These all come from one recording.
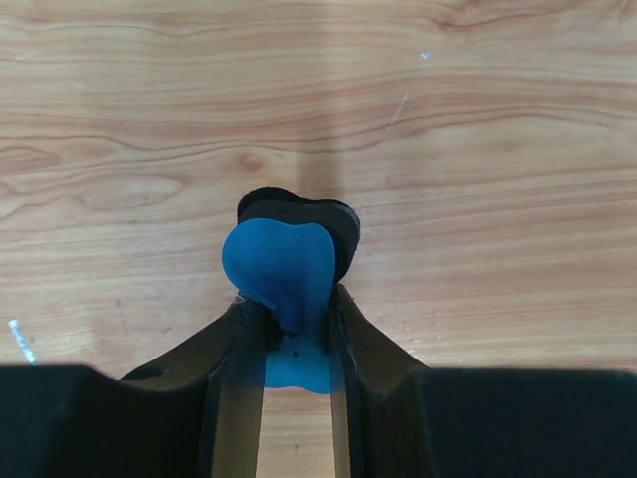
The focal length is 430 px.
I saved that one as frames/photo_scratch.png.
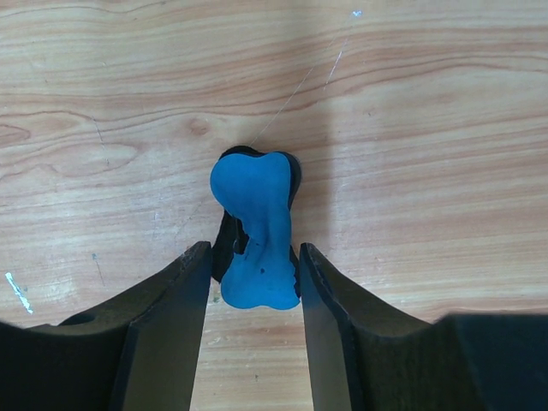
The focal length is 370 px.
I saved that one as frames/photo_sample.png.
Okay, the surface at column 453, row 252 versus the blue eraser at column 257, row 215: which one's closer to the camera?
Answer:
the blue eraser at column 257, row 215
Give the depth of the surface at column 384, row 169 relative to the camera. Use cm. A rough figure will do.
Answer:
about 17 centimetres
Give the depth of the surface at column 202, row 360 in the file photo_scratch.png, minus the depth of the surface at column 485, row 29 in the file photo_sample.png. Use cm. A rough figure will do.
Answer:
-7 centimetres
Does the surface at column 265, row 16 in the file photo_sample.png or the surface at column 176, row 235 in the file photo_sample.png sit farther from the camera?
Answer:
the surface at column 176, row 235 in the file photo_sample.png
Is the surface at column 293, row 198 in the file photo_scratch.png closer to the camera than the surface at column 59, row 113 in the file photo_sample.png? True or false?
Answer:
true
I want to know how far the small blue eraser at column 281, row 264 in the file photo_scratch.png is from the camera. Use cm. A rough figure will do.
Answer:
about 12 centimetres
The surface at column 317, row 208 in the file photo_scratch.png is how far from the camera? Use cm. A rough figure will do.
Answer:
about 12 centimetres
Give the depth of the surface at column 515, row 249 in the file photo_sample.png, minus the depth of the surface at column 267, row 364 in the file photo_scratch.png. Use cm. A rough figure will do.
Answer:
4 centimetres
